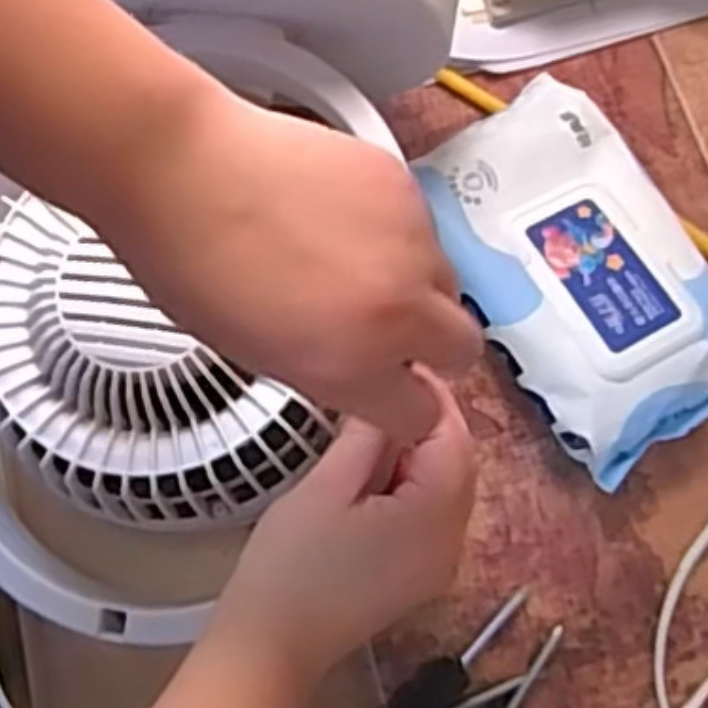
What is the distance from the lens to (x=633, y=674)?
53.8 cm

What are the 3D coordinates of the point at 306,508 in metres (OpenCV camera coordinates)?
(-0.018, 0.056, 0.391)

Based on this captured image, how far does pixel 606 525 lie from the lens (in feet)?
1.818

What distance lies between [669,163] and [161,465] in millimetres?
354

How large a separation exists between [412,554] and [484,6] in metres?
0.368

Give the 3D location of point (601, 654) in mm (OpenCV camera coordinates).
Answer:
(118, 144, 540)

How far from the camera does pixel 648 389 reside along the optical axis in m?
0.511

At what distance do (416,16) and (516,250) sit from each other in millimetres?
133

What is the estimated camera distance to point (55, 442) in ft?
1.373

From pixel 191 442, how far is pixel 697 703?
28.8cm

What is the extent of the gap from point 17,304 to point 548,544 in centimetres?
28.9

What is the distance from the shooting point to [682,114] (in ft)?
2.020

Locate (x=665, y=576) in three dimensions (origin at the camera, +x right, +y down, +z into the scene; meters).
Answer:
(0.152, 0.109, 0.549)

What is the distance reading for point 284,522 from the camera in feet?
1.278

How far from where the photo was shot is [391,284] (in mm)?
290

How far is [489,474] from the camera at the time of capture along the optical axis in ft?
1.822

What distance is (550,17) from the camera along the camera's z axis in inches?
24.35

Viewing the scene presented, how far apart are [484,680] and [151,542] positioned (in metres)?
0.185
